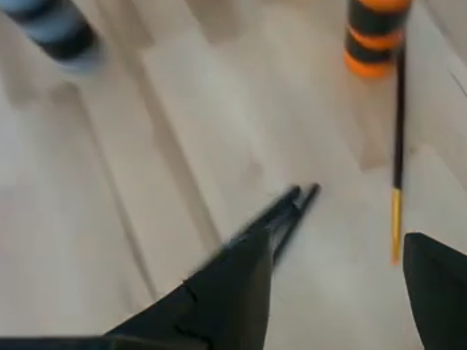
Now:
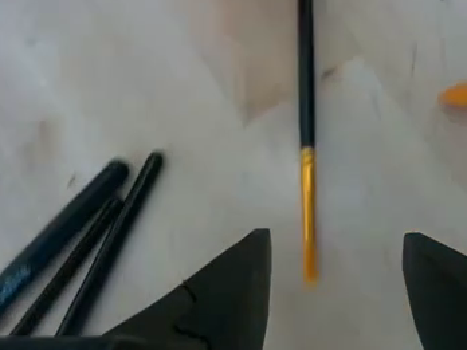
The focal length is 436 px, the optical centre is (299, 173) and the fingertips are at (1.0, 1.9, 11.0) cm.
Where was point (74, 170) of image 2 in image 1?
[270, 189]
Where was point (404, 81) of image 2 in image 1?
[455, 158]
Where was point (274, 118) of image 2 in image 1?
[379, 172]
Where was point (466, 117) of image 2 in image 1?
out of view
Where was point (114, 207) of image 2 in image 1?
[291, 209]
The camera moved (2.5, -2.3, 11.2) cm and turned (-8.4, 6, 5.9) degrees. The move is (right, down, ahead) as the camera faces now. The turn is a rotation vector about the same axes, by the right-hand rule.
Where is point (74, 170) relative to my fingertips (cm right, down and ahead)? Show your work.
In image 1: (270, 189)
Lens distortion: small
Corrected for the turn = (270, 189) rotated by (8.4, -6, -5.9) degrees = (222, 130)
Shift in x = 222 - 74 = 148 px
Pixels from centre = 222 - 299 = -77 px
Depth = (focal length · move right - pixels from centre · move ahead) / shift = (436 · 2.5 - (-77) · 11.2) / 148 = (1090 - (-862.4)) / 148 = 1952.4 / 148 = 13.2 cm
Right of the camera = (x - centre x) · depth / focal length = (74 - 299) · 13.2 / 436 = -6.8 cm
Down from the camera = (y - centre y) · depth / focal length = (170 - 173) · 13.2 / 436 = -0.1 cm
From the fingertips = (right, down, depth) - fingertips = (-6.8, -0.1, 13.2) - (1.0, 1.9, 11.0) = (-7.8, -2.0, 2.2) cm
Would the fingertips close on that exact spot? no
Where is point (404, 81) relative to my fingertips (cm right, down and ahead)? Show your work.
In image 1: (455, 158)
Lens distortion: small
Corrected for the turn = (455, 158) rotated by (8.4, -6, -5.9) degrees = (402, 81)
Shift in x = 402 - 404 = -2 px, too small to triangulate
Depth by eye ≈ 13.9 cm
Right of the camera = (x - centre x) · depth / focal length = (404 - 299) · 13.9 / 436 = 3.3 cm
Down from the camera = (y - centre y) · depth / focal length = (81 - 173) · 13.9 / 436 = -2.9 cm
From the fingertips = (right, down, depth) - fingertips = (3.3, -2.9, 13.9) - (1.0, 1.9, 11.0) = (2.3, -4.8, 2.9) cm
Would the fingertips close on that exact spot? no
